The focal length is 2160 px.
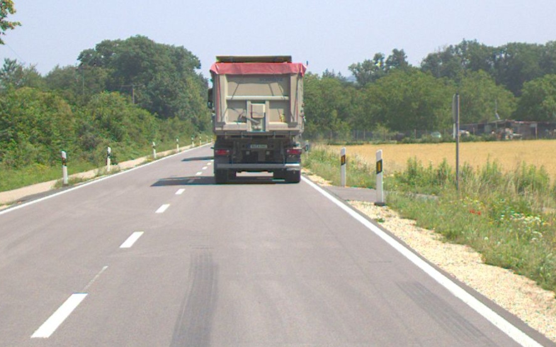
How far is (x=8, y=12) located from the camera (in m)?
76.5

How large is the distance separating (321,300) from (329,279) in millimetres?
2632

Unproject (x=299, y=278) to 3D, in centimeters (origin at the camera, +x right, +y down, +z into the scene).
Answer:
(22, 106, 2173)

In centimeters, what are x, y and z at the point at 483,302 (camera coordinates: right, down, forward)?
(181, 113, 1904)

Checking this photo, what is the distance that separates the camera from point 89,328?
642 inches

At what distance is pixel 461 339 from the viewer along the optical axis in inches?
621

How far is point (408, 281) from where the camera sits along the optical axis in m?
21.4

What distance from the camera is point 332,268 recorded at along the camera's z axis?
2346 cm

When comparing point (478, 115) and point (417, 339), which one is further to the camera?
point (478, 115)

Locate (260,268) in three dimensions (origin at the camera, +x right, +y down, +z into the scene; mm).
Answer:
(-185, 1027, 23426)

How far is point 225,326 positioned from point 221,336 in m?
0.87

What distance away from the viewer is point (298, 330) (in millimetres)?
16374

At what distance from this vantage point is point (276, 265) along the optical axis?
24.0 metres

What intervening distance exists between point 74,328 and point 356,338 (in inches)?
87.0

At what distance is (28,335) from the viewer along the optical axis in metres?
15.9

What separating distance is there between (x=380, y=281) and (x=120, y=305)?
3.65 meters

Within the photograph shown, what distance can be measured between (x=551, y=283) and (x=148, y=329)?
7.52m

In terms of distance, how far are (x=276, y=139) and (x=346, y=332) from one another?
43.9 metres

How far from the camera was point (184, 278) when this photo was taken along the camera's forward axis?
21943mm
